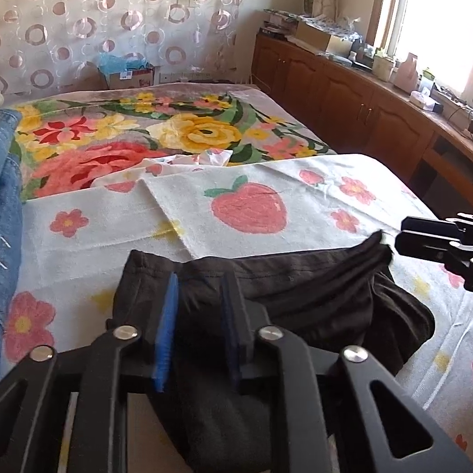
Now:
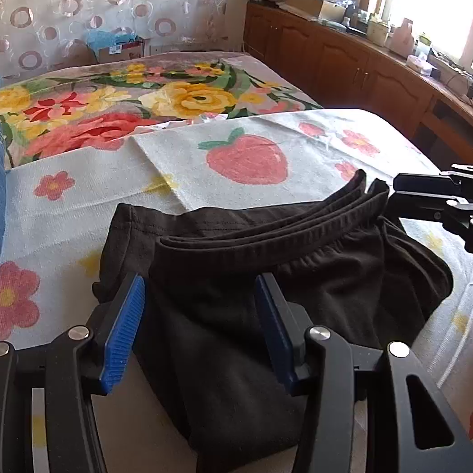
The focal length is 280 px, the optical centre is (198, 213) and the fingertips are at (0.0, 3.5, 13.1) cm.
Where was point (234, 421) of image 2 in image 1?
[227, 441]
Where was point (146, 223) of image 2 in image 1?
[155, 269]
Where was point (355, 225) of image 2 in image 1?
[345, 274]
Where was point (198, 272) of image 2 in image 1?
[201, 317]
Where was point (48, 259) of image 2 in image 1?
[63, 293]
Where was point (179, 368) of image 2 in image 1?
[180, 397]
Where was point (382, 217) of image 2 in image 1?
[371, 267]
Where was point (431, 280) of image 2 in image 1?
[412, 325]
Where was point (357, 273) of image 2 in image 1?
[343, 319]
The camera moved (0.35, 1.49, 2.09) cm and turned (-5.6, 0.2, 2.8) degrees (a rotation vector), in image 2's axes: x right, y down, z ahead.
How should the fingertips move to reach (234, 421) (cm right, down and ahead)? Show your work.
In image 1: (227, 441)
Lens distortion: too large to triangulate
Depth by eye ≈ 9.6 cm
Right of the camera ≈ 1.6 cm
Down from the camera ≈ 9.0 cm
From the fingertips = (right, down, depth) − fingertips = (1.6, 9.0, 9.6) − (0.0, 3.5, 13.1) = (1.6, 5.5, -3.5) cm
Between the fingers? no
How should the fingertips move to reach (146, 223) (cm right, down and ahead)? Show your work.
In image 1: (155, 269)
Lens distortion: too large to triangulate
Depth by eye ≈ 17.3 cm
Right of the camera = (x − centre x) × depth / focal length = (146 − 198) × 17.3 / 280 = -3.2 cm
Down from the camera = (y − centre y) × depth / focal length = (223 − 213) × 17.3 / 280 = 0.6 cm
From the fingertips = (right, down, depth) − fingertips = (-3.2, 0.6, 17.3) − (0.0, 3.5, 13.1) = (-3.2, -2.9, 4.2) cm
Between the fingers? no
